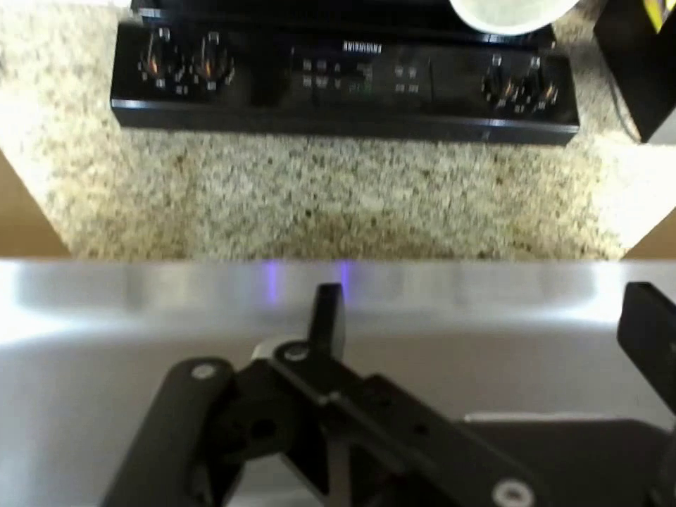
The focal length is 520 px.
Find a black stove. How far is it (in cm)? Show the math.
Position in the image: (327, 67)
Edges: (115, 56), (571, 75)
Size in pixels = sqrt((571 - 115)^2 + (75 - 56)^2) = 456 px
Physical size ≈ 77.6 cm
Depth = focal length * physical size / size in pixels = 520 * 77.6 / 456 = 88.5 cm
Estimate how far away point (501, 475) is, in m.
0.073
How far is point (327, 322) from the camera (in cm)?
13.3
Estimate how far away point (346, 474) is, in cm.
9.9
